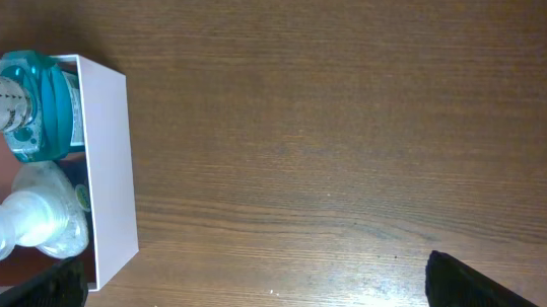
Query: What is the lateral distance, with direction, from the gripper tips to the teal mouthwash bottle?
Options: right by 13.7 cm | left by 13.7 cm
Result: left by 13.7 cm
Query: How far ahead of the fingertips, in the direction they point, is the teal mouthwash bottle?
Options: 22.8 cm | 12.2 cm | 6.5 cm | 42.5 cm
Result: 12.2 cm
